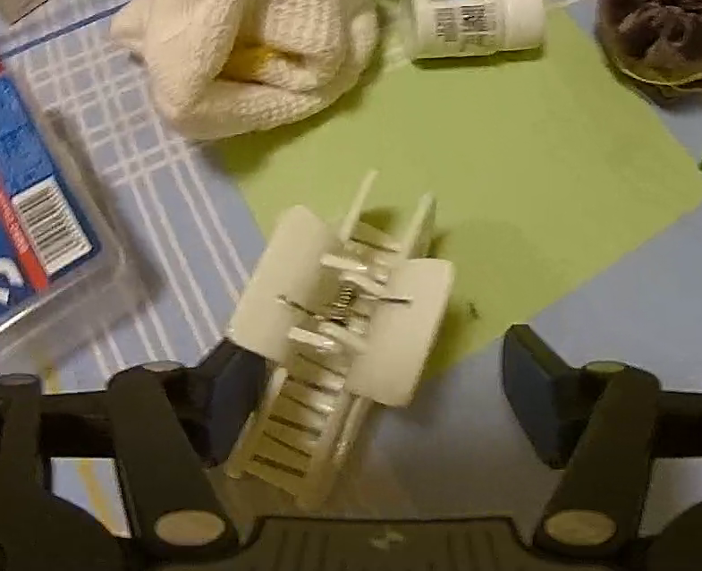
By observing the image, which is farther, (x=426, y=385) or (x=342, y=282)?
(x=426, y=385)

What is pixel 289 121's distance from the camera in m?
0.200

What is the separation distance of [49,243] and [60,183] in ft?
0.060

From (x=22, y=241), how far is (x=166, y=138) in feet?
0.217

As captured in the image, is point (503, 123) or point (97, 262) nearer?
point (97, 262)

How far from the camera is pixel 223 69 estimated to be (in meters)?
0.184

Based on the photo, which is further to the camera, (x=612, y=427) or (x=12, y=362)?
(x=12, y=362)

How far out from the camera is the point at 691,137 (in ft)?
0.713

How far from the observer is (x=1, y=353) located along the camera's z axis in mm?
155

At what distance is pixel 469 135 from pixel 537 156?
24 mm

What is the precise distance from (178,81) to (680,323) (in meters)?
0.164

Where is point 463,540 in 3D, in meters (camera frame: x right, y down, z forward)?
(0.011, 0.026, 0.063)

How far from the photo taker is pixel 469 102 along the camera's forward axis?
8.56 inches

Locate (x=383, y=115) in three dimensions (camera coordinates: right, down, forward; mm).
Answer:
(10, -55, 213)

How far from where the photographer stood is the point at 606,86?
0.735ft

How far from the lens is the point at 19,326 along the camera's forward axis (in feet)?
0.509

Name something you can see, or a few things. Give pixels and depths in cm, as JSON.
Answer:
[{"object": "white hair clip", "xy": [345, 314], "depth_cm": 14.3}]

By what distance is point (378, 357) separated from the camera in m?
0.139
